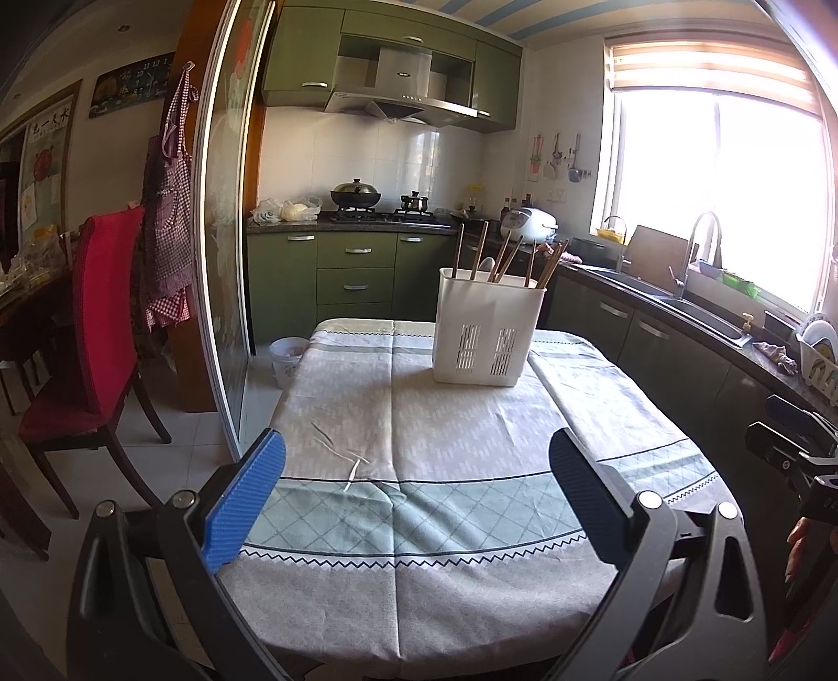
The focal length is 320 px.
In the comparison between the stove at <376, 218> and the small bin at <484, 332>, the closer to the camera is the small bin.
